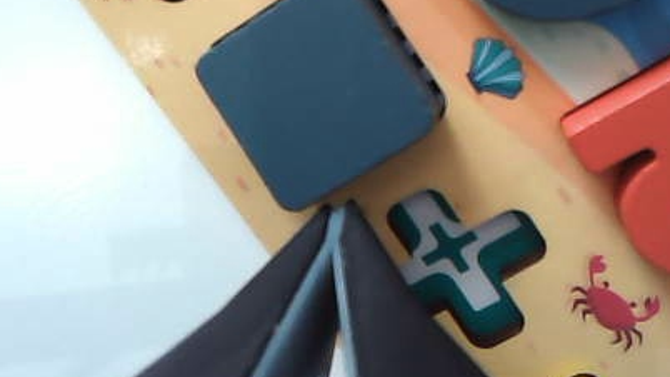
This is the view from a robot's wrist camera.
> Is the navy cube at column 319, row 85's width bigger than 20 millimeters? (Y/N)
Y
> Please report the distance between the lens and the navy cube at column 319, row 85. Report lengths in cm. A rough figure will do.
It's about 13 centimeters away.
